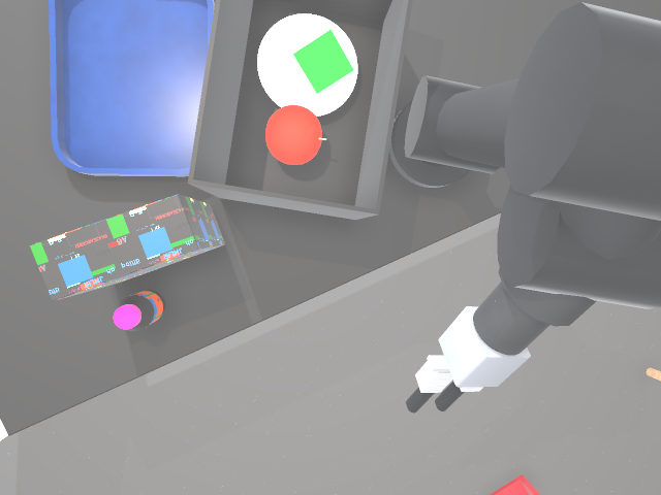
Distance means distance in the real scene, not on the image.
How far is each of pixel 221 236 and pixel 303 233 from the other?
11.7 cm

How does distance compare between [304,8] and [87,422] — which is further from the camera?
[87,422]

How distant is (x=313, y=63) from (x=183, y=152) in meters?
0.223

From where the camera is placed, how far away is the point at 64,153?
0.716 meters

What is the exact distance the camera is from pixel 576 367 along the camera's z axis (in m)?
1.617

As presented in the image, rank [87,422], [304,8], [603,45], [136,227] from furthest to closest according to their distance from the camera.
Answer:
[87,422]
[304,8]
[136,227]
[603,45]

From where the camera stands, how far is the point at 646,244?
33.3 centimetres

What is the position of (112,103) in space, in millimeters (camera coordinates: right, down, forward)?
(-305, -202, 732)

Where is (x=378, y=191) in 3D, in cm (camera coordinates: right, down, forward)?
(5.1, -6.0, 54.1)

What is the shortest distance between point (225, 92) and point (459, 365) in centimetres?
42.2

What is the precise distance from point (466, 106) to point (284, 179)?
33.2cm

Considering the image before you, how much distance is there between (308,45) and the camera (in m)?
0.701

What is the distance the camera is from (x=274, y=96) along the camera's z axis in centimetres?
71.0

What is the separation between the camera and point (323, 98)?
0.727 m

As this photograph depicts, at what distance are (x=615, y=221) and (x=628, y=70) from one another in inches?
4.13

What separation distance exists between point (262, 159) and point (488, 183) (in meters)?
0.341

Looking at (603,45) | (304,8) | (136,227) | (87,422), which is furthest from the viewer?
(87,422)

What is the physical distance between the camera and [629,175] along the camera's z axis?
245 mm

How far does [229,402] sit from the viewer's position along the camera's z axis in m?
1.549

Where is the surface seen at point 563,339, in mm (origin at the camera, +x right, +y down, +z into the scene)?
(749, 297, 1612)

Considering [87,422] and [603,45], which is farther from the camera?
[87,422]

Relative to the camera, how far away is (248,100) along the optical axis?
0.744m
